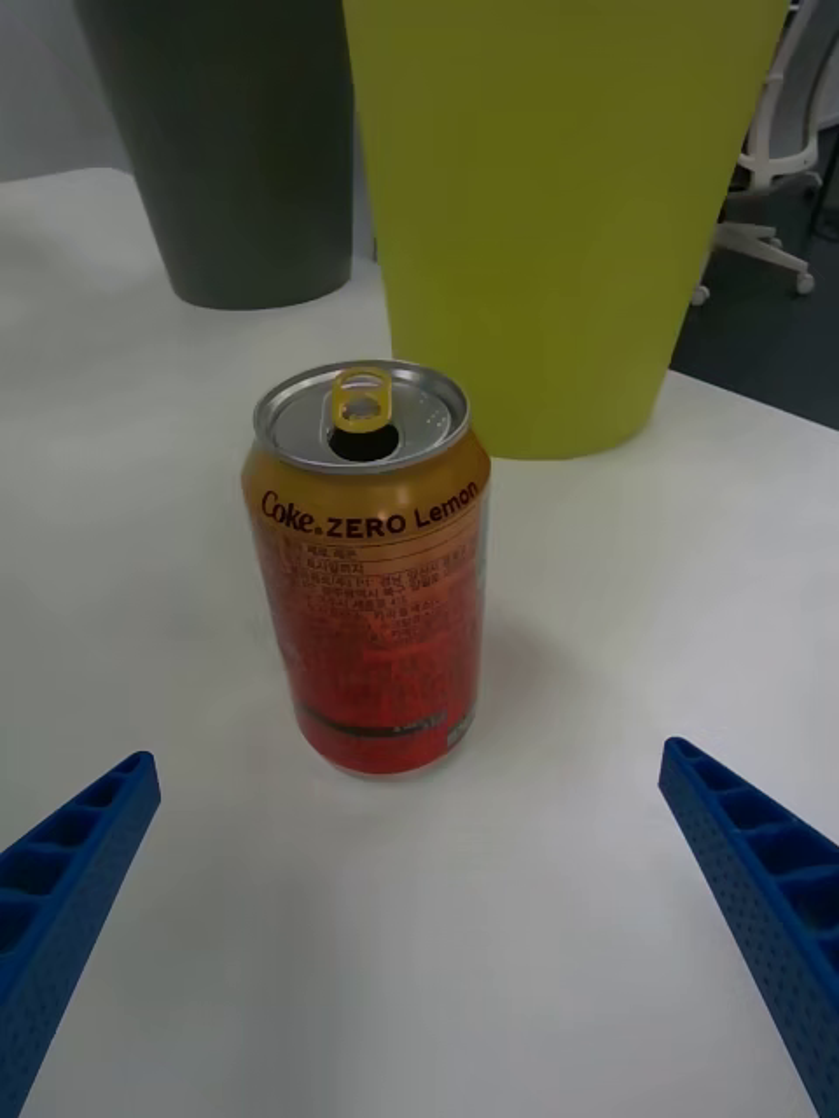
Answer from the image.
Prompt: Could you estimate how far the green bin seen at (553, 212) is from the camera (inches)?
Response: Looks like 11.5 inches.

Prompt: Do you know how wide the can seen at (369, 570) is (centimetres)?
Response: Approximately 6.2 centimetres.

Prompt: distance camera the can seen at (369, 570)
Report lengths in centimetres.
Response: It's about 16.9 centimetres away.

